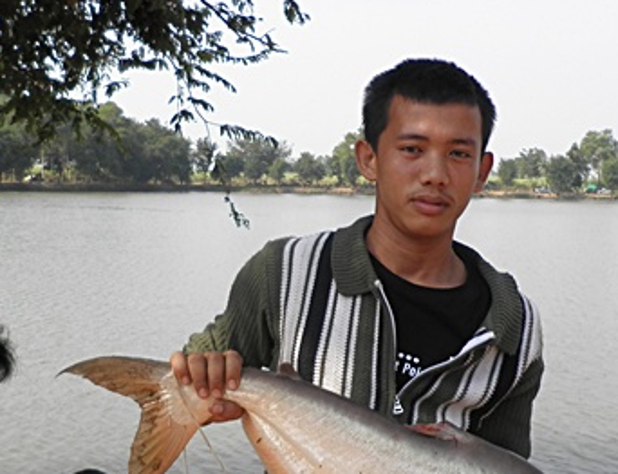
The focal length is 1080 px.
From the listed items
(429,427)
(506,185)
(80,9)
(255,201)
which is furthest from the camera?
(506,185)

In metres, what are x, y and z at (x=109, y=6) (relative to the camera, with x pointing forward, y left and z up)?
(5.08, 0.91, 1.05)

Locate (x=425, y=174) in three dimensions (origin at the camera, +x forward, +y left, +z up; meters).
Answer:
(2.43, -0.26, 0.14)

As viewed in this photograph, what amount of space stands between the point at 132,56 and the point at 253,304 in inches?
124

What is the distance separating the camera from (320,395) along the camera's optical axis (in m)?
2.39

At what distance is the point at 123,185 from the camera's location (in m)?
10.1

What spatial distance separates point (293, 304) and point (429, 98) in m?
0.56

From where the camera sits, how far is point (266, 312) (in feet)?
8.21

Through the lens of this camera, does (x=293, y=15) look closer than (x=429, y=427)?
No

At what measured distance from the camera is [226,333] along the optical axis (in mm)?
2510

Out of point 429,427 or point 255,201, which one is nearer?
point 429,427

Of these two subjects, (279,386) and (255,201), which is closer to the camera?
(279,386)

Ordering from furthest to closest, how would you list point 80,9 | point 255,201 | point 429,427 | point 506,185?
point 506,185 → point 255,201 → point 80,9 → point 429,427

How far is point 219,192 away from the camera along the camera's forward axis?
6.50 meters

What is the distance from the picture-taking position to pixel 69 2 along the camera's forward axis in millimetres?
4950

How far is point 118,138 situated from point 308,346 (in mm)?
4079

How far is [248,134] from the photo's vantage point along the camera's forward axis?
542 centimetres

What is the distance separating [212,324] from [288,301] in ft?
0.75

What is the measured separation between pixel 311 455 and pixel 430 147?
29.2 inches

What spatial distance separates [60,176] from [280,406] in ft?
29.6

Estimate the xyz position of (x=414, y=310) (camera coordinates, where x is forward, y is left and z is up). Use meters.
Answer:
(2.50, -0.24, -0.17)

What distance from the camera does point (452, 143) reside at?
2.46m

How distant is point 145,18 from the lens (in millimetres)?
5103
